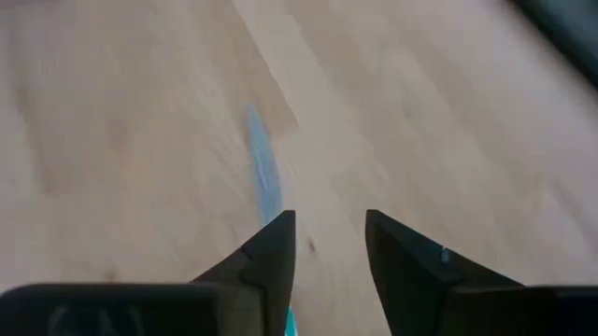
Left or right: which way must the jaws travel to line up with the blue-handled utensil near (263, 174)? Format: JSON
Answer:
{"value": "left"}
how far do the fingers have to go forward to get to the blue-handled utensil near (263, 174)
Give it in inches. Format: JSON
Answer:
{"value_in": 4.6}
